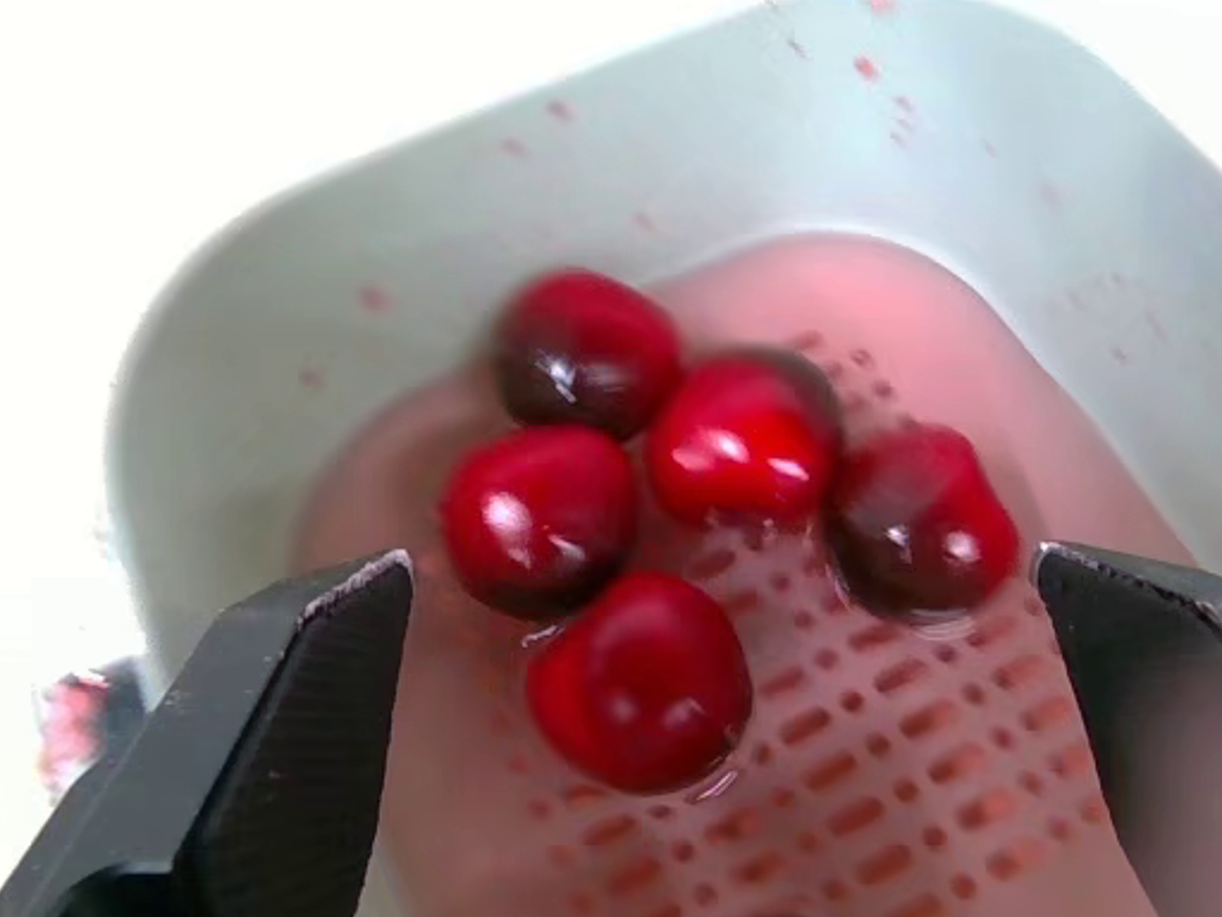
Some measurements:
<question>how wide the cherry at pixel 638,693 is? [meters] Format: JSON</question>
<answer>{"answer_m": 0.029}</answer>
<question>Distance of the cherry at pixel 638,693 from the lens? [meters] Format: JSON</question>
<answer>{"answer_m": 0.123}</answer>
